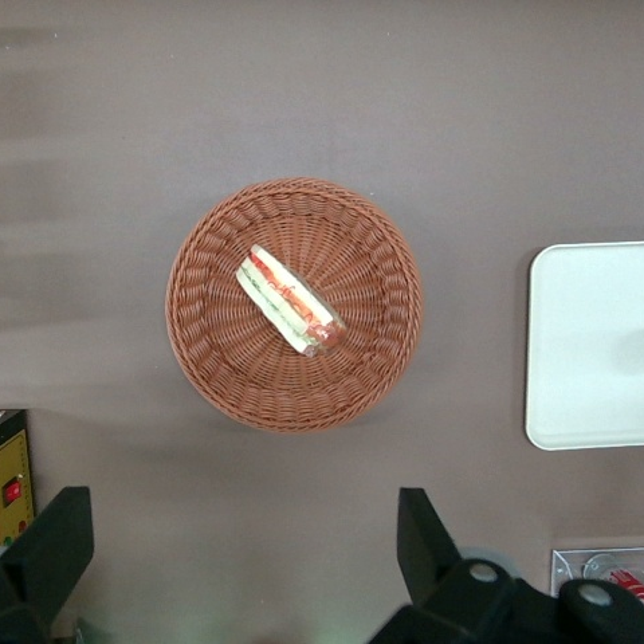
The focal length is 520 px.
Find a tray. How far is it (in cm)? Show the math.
Pixel: (605, 349)
Opposite edges: (619, 243), (619, 446)
Span in the image = 446 - 243 = 203 px
Real span ≈ 25.8 cm
Distance from the camera = focal length × real span / span in the image = 520 × 25.8 / 203 = 66.1 cm
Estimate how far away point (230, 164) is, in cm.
60.7
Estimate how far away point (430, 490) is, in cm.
67.3
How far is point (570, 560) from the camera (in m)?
0.69
